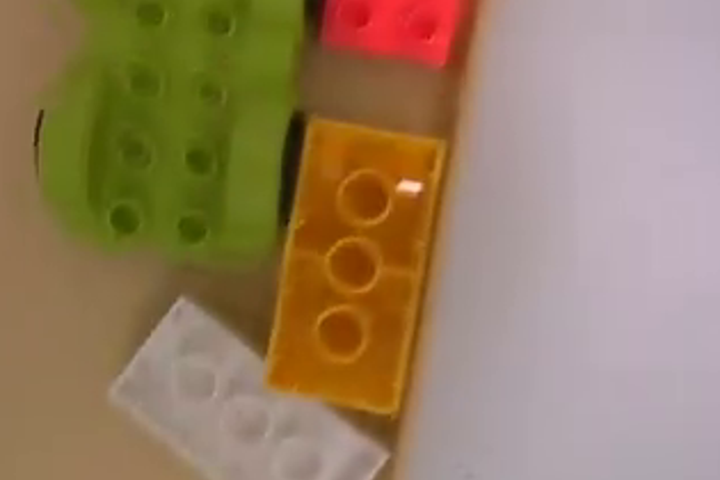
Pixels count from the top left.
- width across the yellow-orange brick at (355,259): 33 mm
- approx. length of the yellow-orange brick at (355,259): 64 mm
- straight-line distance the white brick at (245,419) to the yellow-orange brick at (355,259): 51 mm
